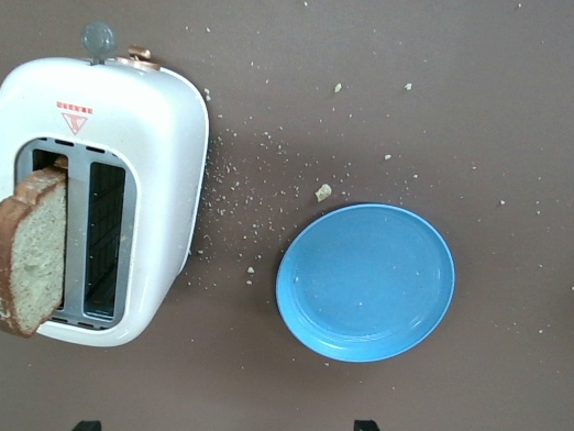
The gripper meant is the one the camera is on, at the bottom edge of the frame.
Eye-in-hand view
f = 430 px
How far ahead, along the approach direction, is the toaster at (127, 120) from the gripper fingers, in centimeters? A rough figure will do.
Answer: 13 cm.
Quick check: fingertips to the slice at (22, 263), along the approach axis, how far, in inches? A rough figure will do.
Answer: 4 in.
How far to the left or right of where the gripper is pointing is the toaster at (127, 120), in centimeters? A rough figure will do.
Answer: 8 cm to the left.
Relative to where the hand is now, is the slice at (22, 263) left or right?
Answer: Left.
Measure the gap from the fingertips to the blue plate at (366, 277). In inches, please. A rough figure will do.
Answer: 14 in.
